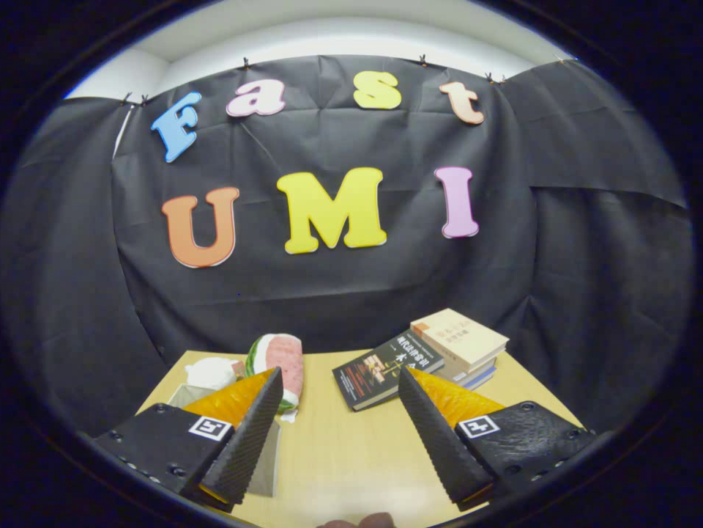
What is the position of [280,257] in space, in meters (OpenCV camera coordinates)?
(-0.241, -0.028, 0.783)

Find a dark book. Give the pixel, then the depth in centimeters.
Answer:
[381,367], 54.8 centimeters

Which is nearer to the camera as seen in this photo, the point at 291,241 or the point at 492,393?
the point at 492,393

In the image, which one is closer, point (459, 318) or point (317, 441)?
point (317, 441)

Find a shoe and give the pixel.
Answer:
[283,359]

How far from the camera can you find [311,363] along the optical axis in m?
0.701

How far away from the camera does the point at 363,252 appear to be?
2.663 ft

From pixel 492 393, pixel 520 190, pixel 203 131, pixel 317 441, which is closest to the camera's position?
pixel 317 441

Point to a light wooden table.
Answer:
(341, 455)

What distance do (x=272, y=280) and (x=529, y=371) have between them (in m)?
1.270

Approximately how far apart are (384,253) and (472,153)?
60.3 centimetres

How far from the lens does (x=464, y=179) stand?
0.781 meters

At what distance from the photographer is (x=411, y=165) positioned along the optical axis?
0.761 metres

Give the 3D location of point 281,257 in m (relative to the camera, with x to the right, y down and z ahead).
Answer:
(-0.239, -0.025, 0.784)

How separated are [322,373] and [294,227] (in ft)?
1.799

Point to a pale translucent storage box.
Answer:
(266, 462)

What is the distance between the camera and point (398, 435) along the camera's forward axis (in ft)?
1.239

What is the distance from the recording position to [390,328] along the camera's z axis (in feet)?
2.866

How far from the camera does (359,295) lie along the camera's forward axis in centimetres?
83.4

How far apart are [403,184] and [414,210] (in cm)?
11.2

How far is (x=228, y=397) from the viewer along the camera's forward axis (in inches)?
3.70
